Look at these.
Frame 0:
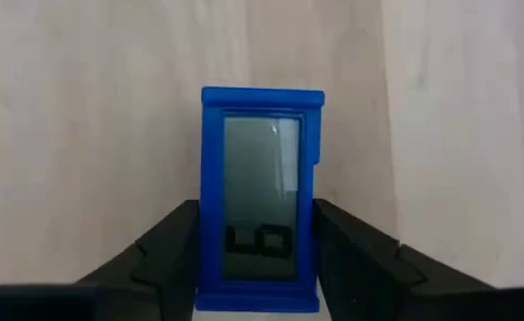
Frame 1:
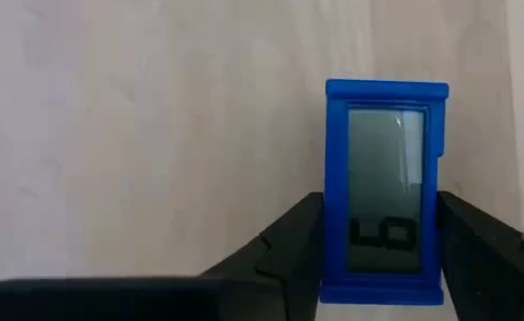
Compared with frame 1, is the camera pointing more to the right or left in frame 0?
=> right
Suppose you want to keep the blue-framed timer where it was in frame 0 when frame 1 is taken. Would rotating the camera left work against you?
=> yes
